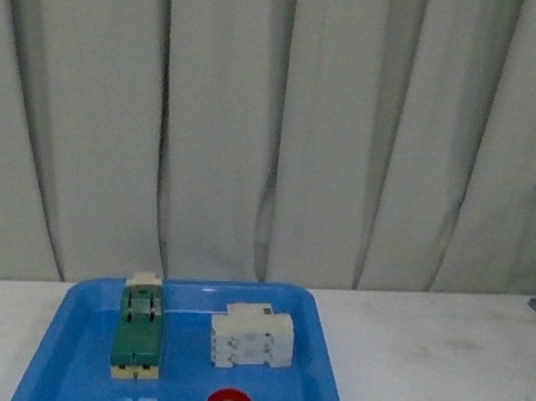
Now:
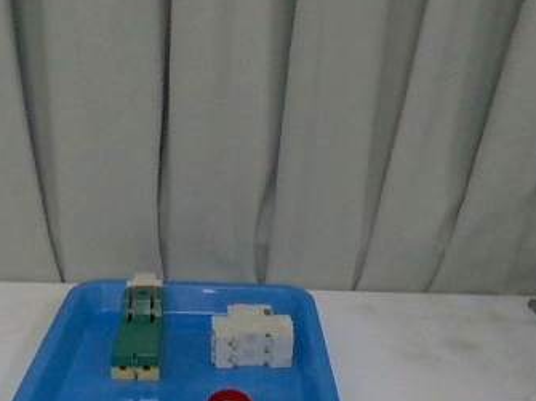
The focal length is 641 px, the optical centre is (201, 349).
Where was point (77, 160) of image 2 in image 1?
[77, 159]
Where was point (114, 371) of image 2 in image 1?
[113, 370]
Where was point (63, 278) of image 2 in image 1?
[62, 277]
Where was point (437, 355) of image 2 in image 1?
[438, 354]
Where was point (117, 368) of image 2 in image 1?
[117, 367]
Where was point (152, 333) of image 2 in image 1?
[152, 332]
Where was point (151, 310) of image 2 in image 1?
[150, 309]
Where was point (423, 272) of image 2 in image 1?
[423, 271]
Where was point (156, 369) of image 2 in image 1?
[155, 369]
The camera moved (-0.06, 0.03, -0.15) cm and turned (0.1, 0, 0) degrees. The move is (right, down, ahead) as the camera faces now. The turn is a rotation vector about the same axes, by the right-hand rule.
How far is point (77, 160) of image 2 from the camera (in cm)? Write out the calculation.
Same point in image 1: (77, 159)
Lens distortion: small
Corrected for the turn = (77, 159) rotated by (-0.1, 0, 0) degrees = (77, 160)
Parallax in x = 77 - 77 = 0 px, too small to triangulate
Estimated depth ≈ 66.2 cm
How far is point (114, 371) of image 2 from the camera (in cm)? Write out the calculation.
Same point in image 1: (113, 370)
Lens distortion: small
Corrected for the turn = (113, 370) rotated by (-0.1, 0, 0) degrees = (113, 371)
Parallax in x = 113 - 114 = -1 px, too small to triangulate
Estimated depth ≈ 58.8 cm
